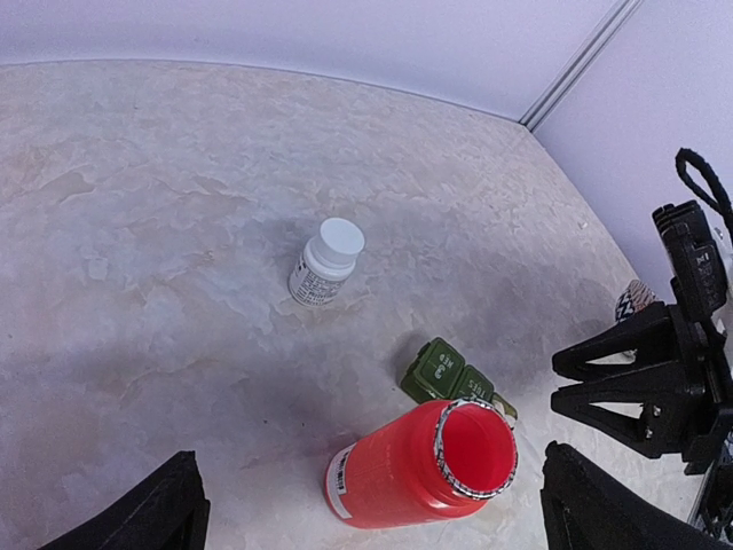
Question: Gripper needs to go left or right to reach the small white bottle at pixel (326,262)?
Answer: left

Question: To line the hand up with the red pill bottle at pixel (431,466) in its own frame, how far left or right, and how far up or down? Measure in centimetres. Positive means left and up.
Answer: (-2.2, -3.3)

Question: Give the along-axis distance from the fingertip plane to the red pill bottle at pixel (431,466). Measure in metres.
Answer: 0.027

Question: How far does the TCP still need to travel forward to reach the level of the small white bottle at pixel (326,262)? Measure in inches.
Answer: 6.1

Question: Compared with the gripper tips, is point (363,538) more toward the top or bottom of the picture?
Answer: bottom

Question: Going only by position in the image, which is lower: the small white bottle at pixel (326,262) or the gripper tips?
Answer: the gripper tips

